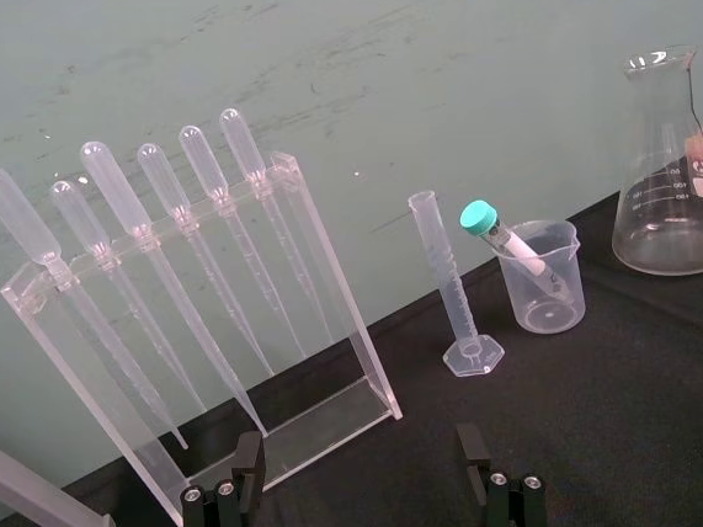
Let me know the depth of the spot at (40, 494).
0.289 m
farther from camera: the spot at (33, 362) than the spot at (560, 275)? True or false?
true
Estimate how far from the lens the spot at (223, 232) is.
0.584 m
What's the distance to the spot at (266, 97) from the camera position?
0.565 m
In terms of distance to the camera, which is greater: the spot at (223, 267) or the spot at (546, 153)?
the spot at (546, 153)
